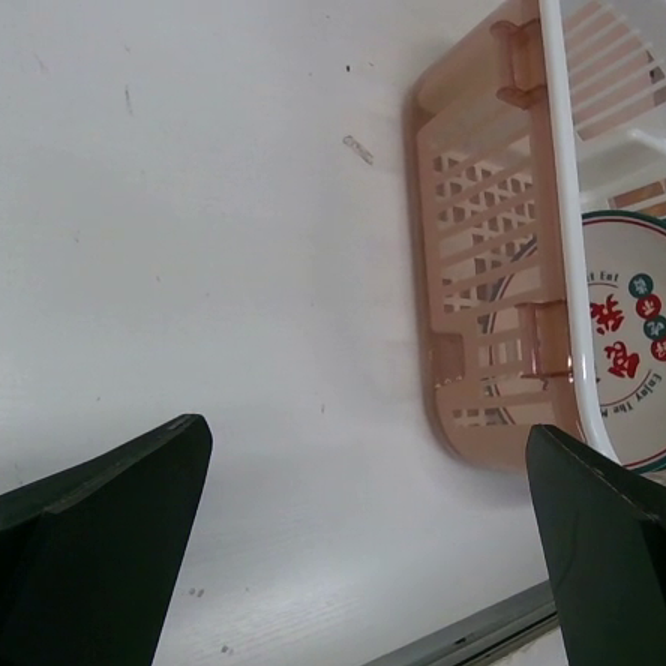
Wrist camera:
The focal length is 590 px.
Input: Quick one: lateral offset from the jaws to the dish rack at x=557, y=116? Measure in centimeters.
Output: Right 10 centimeters.
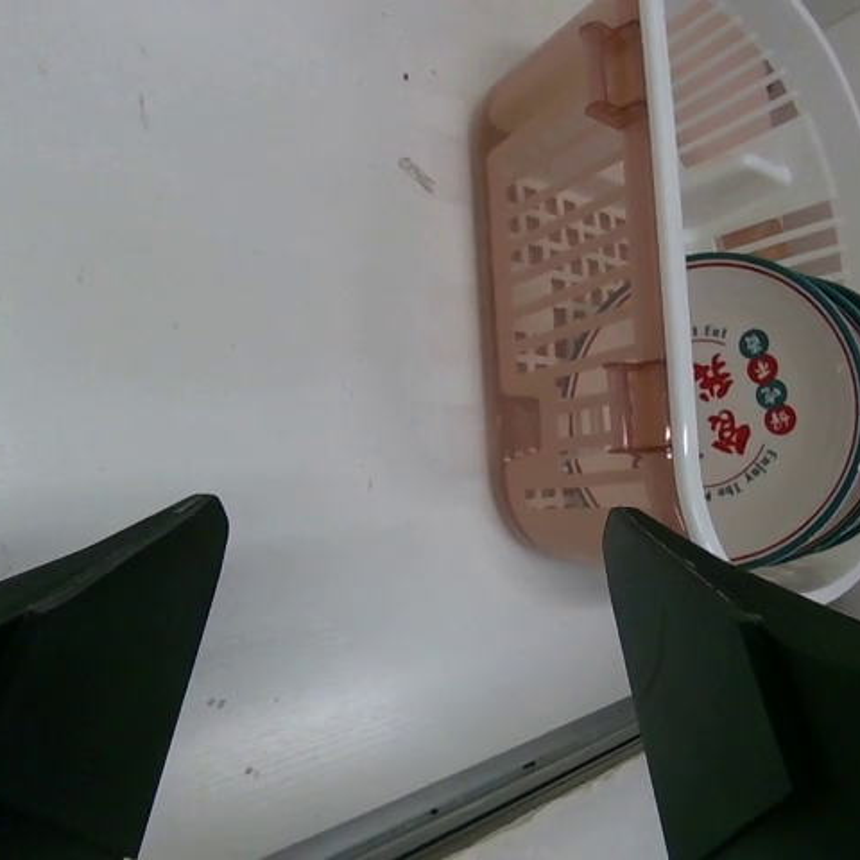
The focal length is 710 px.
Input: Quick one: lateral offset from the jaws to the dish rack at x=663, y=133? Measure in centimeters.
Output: Right 12 centimeters.
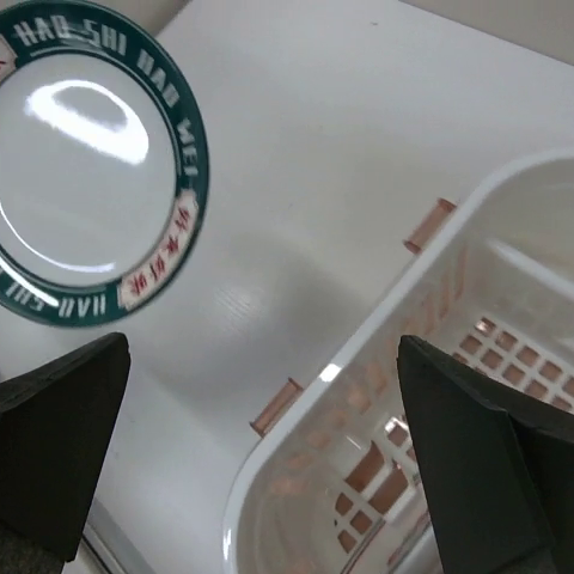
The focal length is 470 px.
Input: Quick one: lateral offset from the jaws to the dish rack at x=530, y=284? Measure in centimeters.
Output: Right 20 centimeters.
